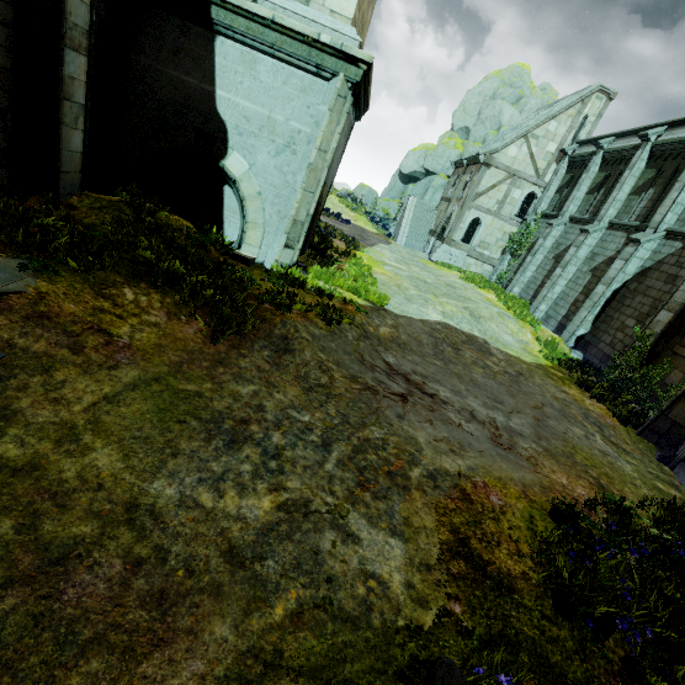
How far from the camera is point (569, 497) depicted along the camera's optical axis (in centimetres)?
613

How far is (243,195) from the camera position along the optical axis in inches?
348

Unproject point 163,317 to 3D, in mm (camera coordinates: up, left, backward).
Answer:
(377, 2614, -5659)

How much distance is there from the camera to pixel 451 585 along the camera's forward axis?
3.80 meters

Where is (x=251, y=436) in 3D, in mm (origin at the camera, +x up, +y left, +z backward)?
(-1088, 1063, -4633)

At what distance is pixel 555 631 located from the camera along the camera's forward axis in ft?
12.5

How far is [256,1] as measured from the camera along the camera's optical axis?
738 centimetres

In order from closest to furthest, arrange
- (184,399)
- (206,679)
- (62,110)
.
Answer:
(206,679) → (184,399) → (62,110)

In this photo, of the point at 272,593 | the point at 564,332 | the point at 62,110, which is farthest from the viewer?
the point at 564,332

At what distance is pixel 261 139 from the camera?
27.6 ft

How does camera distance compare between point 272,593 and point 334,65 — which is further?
point 334,65

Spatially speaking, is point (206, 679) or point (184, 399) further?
point (184, 399)

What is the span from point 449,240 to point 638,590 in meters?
24.6

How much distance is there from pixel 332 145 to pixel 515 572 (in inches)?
321

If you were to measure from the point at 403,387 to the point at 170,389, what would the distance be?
4088 mm

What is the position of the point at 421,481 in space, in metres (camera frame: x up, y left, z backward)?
(-1.72, -0.98, -5.04)

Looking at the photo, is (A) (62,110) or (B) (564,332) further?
(B) (564,332)

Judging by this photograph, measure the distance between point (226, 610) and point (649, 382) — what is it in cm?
1429

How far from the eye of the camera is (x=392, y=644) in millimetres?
3111

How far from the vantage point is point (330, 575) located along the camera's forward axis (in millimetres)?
3423

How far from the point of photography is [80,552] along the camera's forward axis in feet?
9.74

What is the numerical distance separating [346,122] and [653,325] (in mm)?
11946

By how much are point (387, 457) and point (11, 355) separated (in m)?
4.46
